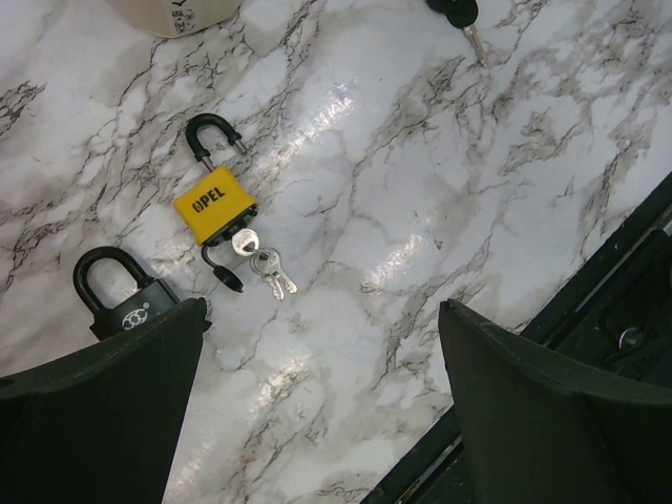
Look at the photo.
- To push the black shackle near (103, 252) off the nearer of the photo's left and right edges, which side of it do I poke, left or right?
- right
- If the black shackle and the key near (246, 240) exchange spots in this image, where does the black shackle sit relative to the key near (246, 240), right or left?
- right
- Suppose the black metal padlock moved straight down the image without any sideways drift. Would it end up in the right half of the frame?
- no
